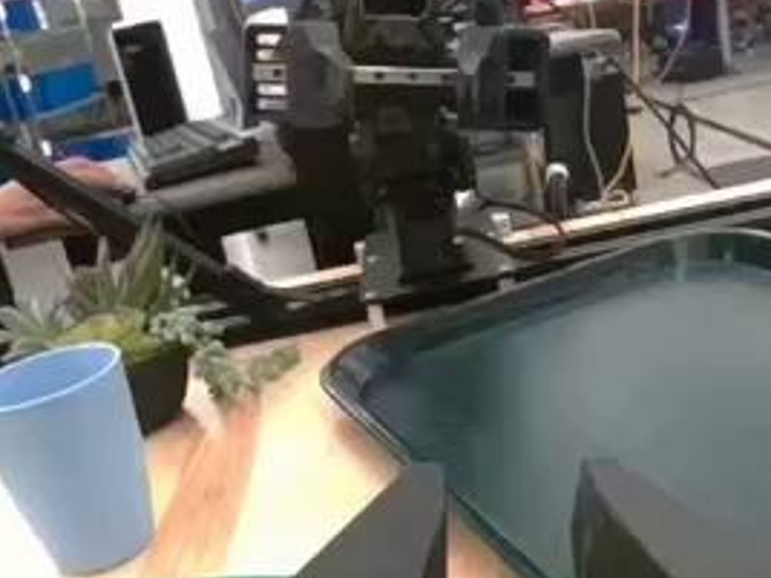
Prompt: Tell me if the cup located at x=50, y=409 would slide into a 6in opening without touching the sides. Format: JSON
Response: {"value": true}

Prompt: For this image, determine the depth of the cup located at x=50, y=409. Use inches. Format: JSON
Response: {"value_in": 17.2}

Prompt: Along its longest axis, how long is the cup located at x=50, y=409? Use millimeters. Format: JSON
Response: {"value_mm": 121}

